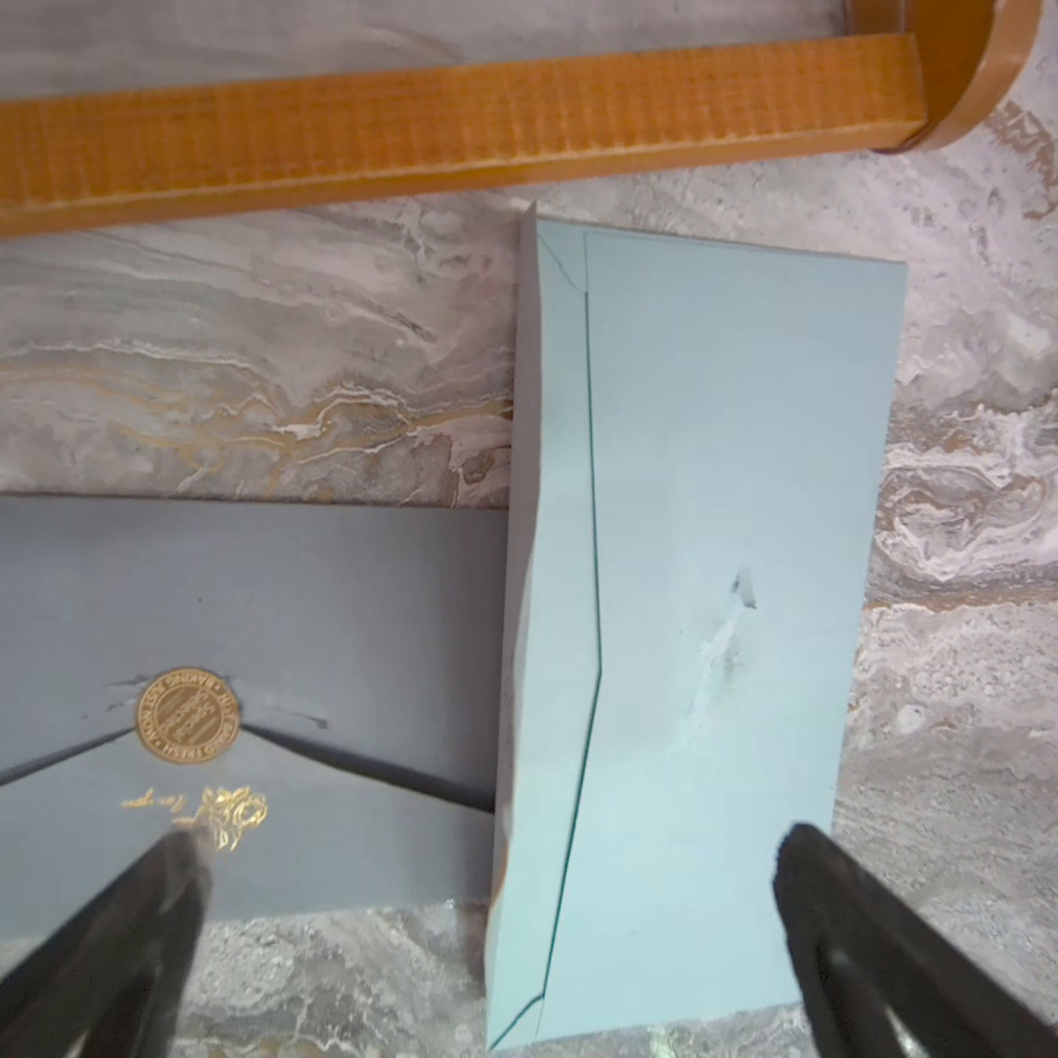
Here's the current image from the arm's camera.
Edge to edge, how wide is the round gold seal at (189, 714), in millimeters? I'd say 26 mm.
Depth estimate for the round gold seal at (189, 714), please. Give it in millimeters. I'd estimate 154 mm.
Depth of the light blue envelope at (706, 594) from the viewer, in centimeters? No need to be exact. It's 17 cm away.
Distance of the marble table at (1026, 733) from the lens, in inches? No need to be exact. 8 in or so.
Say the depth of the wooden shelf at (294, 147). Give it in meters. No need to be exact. Depth: 0.11 m.
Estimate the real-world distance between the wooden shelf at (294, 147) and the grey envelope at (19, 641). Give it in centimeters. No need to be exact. It comes to 13 cm.
